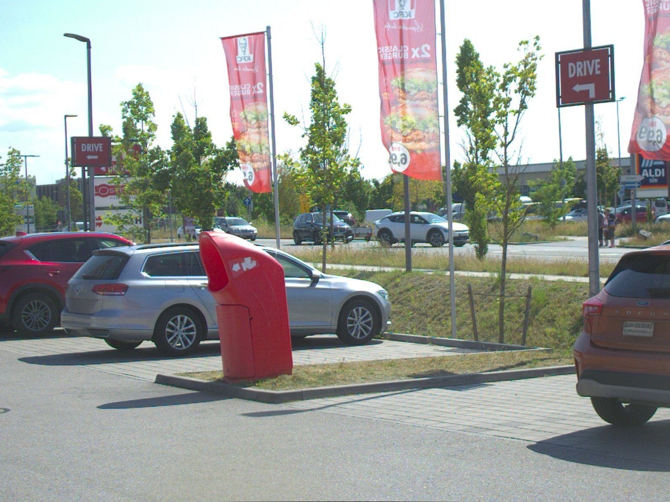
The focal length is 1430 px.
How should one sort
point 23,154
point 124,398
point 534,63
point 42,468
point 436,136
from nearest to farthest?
point 42,468
point 124,398
point 534,63
point 436,136
point 23,154

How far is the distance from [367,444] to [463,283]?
911 inches

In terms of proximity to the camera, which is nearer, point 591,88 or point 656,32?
point 591,88

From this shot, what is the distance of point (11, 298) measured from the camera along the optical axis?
22247 mm

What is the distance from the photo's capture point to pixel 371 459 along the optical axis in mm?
9833

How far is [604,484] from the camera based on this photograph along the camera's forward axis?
8.89 m

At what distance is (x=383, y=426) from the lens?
11.7 m

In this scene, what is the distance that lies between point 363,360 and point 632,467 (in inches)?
330

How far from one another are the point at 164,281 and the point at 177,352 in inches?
36.4

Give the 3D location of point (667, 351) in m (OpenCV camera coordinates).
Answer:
(2.34, 0.70, 10.09)

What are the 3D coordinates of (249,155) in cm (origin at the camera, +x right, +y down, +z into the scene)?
(-227, -252, 3803)

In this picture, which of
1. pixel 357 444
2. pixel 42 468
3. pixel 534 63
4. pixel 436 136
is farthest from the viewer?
pixel 436 136

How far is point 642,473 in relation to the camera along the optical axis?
9.18m

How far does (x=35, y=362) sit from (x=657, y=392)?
10166 millimetres

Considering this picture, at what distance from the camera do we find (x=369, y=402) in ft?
43.6

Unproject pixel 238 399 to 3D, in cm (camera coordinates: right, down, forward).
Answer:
(-93, 143, 1394)

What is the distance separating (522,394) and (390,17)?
16546 millimetres

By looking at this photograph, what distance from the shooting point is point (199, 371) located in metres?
16.7

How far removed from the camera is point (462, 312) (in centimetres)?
3192

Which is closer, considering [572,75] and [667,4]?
[572,75]

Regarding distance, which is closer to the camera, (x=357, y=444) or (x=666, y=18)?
(x=357, y=444)

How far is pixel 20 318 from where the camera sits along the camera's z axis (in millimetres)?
22336

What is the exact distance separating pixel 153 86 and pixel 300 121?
12.9 meters
